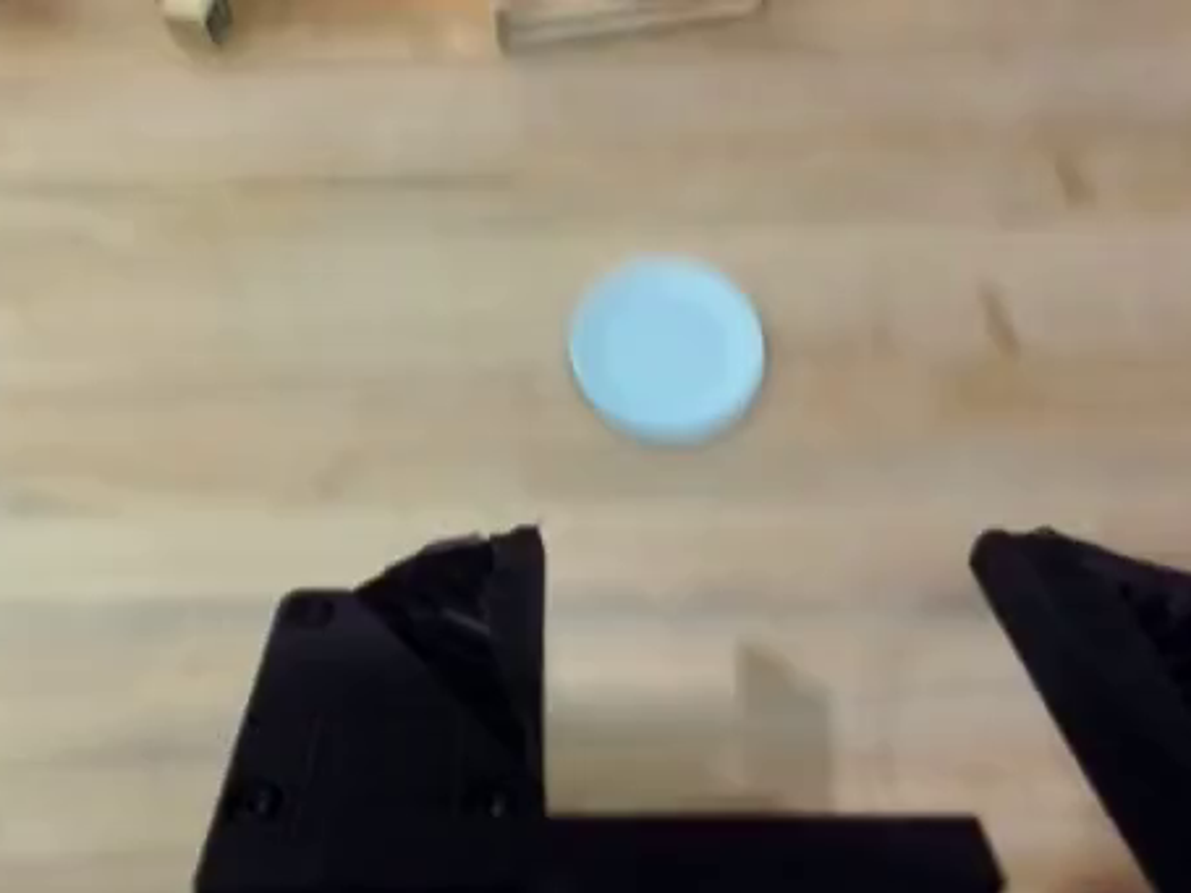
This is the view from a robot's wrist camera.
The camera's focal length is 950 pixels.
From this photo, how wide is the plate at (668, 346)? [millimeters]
117 mm.

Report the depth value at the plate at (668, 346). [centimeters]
57.2 cm.

